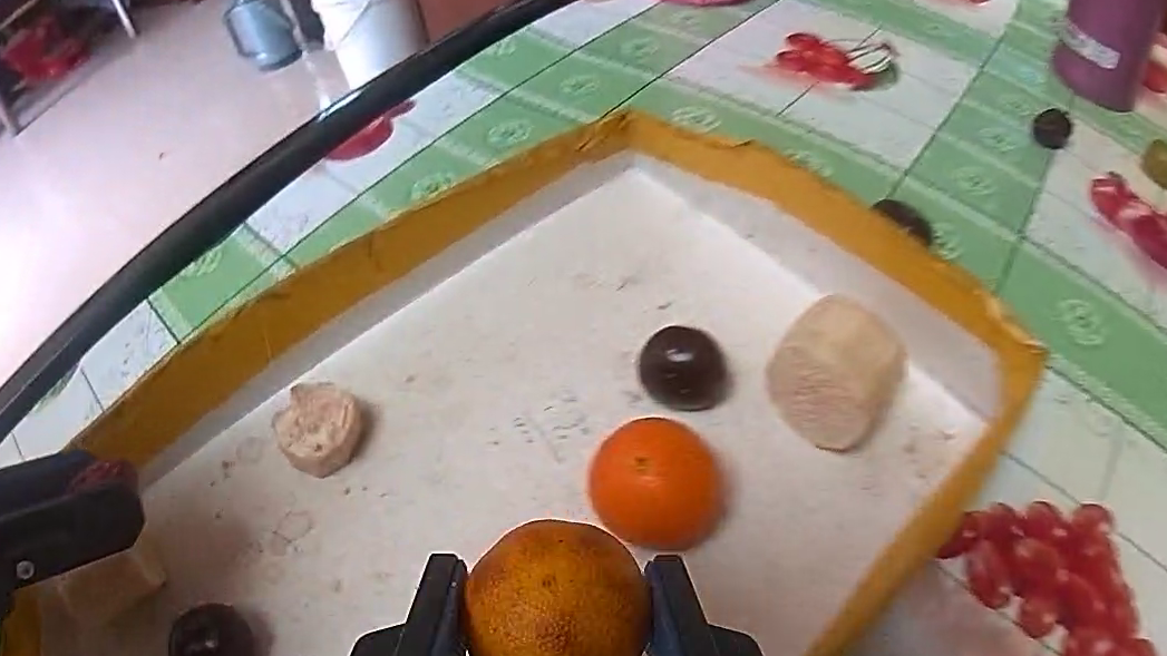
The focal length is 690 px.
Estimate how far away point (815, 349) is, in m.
0.18
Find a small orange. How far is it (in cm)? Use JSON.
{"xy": [653, 476], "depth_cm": 17.0}
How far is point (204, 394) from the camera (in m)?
0.22
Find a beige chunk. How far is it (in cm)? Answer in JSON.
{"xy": [839, 360], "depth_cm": 17.6}
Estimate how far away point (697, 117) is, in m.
0.30
